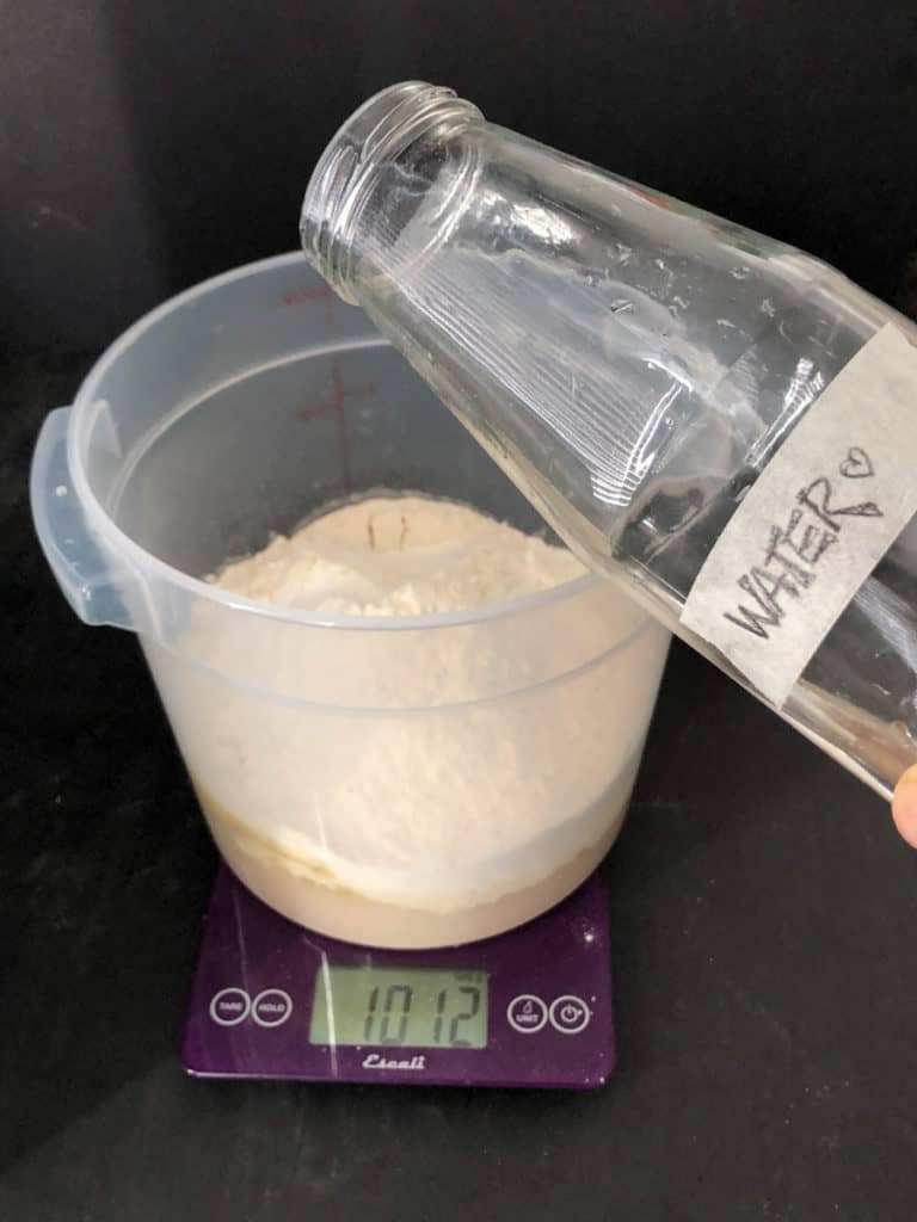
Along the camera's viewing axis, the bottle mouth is 52.5 cm out.
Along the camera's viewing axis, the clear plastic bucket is 55.2 cm out.
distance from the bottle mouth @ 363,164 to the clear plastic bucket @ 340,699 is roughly 16.4 cm
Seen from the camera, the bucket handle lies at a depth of 56.1 cm.
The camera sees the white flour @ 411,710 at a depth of 55.0 cm.
